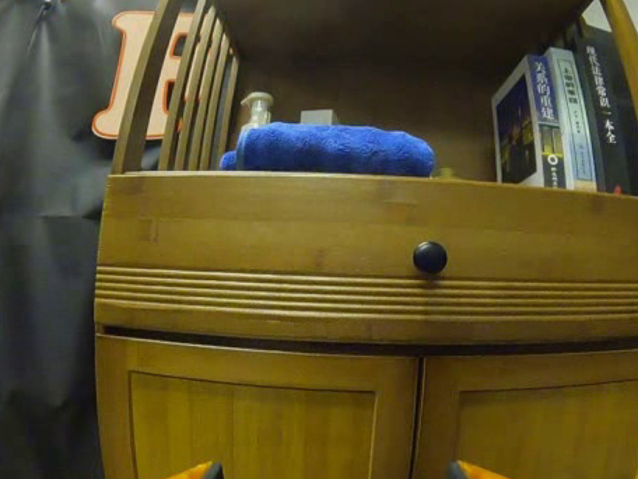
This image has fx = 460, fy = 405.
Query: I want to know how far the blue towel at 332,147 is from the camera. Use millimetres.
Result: 376
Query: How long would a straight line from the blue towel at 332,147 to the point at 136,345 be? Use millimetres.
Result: 246
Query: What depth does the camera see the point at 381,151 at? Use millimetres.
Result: 375
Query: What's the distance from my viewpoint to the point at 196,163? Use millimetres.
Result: 606
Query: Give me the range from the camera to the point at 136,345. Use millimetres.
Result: 325
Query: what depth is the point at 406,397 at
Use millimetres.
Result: 315
